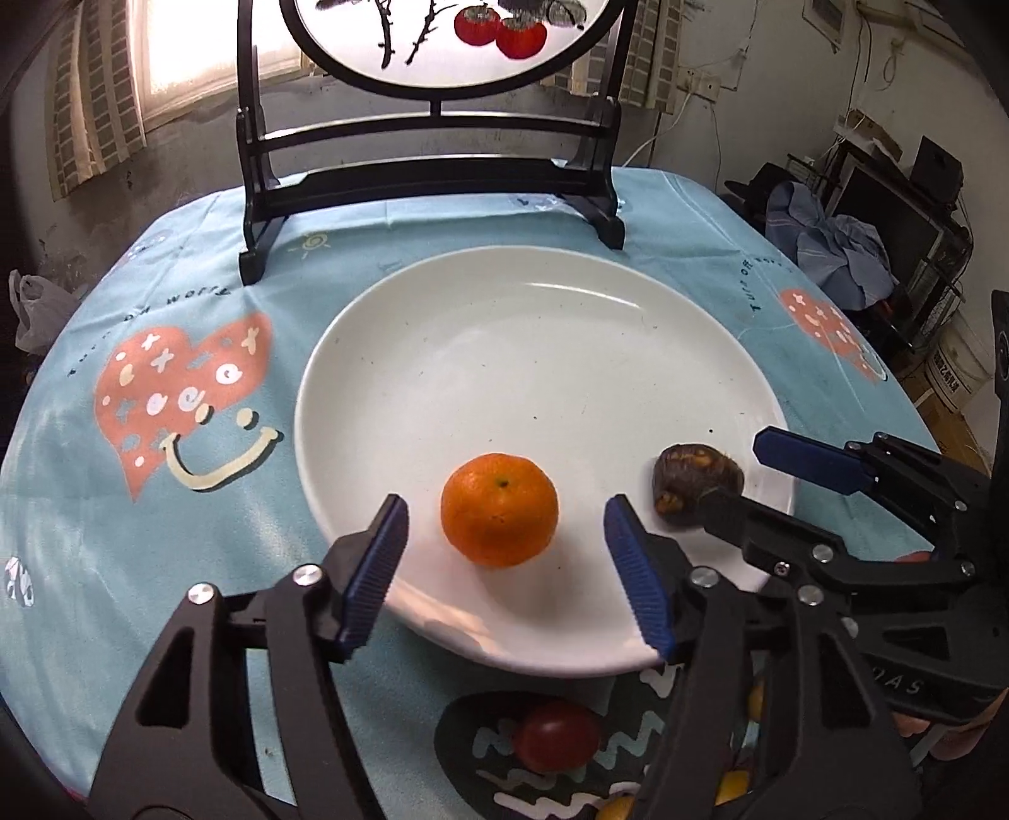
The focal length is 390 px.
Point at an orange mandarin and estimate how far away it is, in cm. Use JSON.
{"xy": [500, 508], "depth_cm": 12.9}
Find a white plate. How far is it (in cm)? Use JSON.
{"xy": [536, 354], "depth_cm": 23.0}
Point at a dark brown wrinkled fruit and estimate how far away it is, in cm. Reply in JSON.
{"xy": [694, 480], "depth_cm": 15.4}
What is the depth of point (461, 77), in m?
0.249
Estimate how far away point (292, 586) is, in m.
0.068
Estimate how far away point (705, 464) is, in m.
0.159
